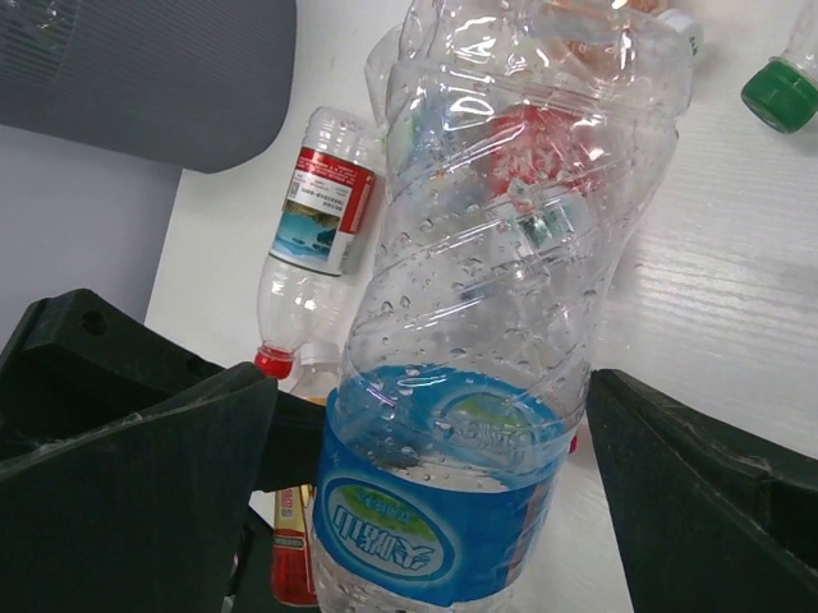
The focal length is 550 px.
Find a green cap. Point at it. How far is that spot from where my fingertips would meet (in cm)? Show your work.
Where the fingertips would meet: at (427, 372), depth ~ 14.9 cm
Green cap: at (781, 95), depth ~ 24.2 cm
Ahead = object depth - fingertip depth = 24.2 - 14.9 = 9.3 cm
Right of the fingertips ~ 15.6 cm
Down from the fingertips ~ -11.1 cm
Distance = sqrt(ahead**2 + right**2 + down**2) = sqrt(9.3**2 + 15.6**2 + (-11.1)**2) = 21.3 cm
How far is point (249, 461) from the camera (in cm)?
13.1
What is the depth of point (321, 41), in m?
0.545
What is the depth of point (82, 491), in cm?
7.1
